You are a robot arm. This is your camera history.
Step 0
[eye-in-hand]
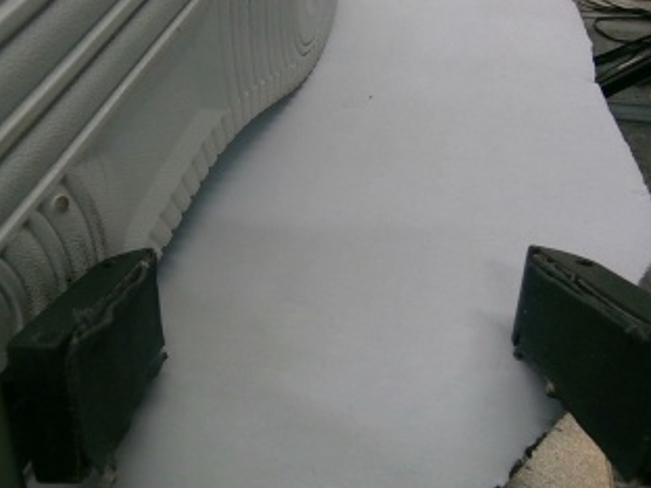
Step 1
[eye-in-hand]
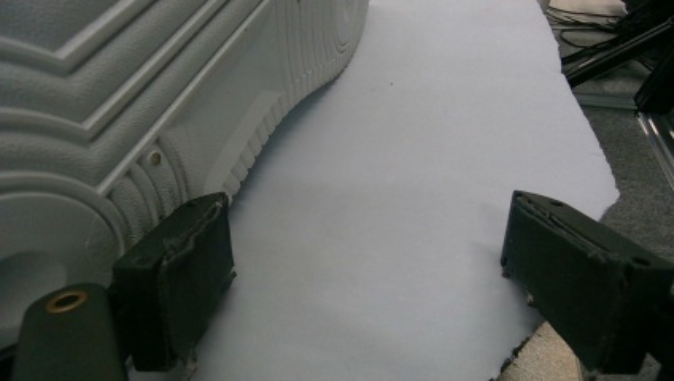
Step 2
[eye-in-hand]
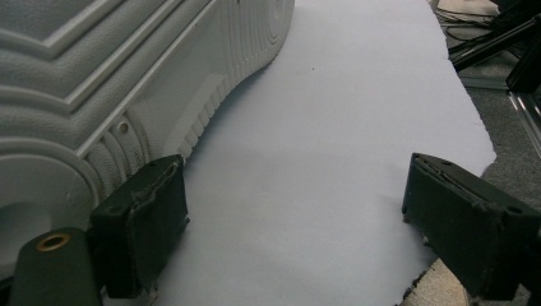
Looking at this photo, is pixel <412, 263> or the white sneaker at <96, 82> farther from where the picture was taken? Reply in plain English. In this photo, of pixel <412, 263> and the white sneaker at <96, 82>, the more distant one is pixel <412, 263>.
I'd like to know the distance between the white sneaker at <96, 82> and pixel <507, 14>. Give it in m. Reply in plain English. The 3D distance between the white sneaker at <96, 82> and pixel <507, 14> comes to 1.717 meters.
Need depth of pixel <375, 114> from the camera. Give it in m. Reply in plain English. From the lens, pixel <375, 114> is about 0.137 meters away.
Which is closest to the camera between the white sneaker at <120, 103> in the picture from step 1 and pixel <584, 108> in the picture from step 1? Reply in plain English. Between the white sneaker at <120, 103> in the picture from step 1 and pixel <584, 108> in the picture from step 1, the lens is nearest to the white sneaker at <120, 103> in the picture from step 1.
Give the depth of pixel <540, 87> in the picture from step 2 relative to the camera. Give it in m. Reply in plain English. The z-distance from the camera to pixel <540, 87> in the picture from step 2 is 1.109 meters.
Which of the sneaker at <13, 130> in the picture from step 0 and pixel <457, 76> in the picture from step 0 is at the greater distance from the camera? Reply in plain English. Between the sneaker at <13, 130> in the picture from step 0 and pixel <457, 76> in the picture from step 0, the object deeper in the scene is pixel <457, 76> in the picture from step 0.
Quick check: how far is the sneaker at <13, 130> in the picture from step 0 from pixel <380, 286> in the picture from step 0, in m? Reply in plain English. The distance from the sneaker at <13, 130> in the picture from step 0 to pixel <380, 286> in the picture from step 0 is 0.083 meters.
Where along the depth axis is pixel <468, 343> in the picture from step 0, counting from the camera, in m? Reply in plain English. Pixel <468, 343> in the picture from step 0 is at a depth of 0.105 meters.
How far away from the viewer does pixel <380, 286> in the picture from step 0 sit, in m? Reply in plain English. Seen from the camera, pixel <380, 286> in the picture from step 0 lies at a depth of 0.115 meters.
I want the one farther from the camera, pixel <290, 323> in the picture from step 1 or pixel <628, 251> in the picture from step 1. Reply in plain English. Checking pixel <290, 323> in the picture from step 1 against pixel <628, 251> in the picture from step 1, the farther from the camera turns out to be pixel <290, 323> in the picture from step 1.
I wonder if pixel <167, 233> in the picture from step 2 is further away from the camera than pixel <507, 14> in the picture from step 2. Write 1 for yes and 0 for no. 0
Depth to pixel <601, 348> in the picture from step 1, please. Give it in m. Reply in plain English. From the look of it, pixel <601, 348> in the picture from step 1 is 0.061 meters from the camera.
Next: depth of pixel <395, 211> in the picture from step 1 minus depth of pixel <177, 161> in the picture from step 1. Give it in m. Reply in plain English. Along the optical axis, pixel <395, 211> in the picture from step 1 is offset behind pixel <177, 161> in the picture from step 1 by 0.035 meters.
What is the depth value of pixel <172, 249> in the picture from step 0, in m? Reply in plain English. Pixel <172, 249> in the picture from step 0 has a depth from the camera of 0.121 meters.
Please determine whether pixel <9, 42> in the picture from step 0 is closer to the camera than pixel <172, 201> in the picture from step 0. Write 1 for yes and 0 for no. 1
